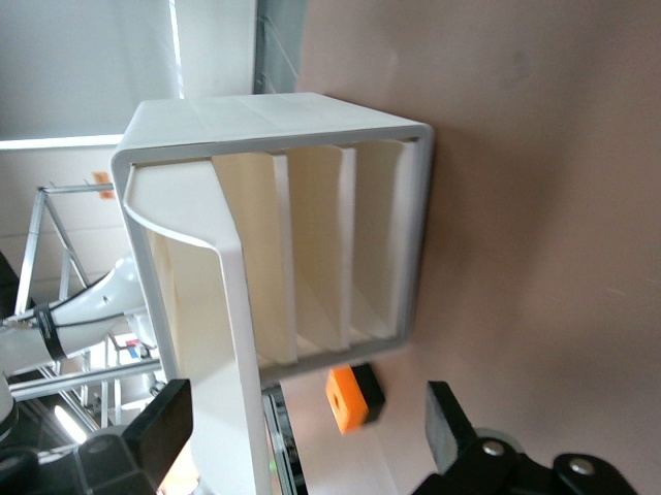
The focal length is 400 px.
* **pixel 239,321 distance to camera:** 231 mm
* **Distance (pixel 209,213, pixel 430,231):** 262 mm
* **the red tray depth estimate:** Red tray not found
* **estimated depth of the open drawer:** 228 mm
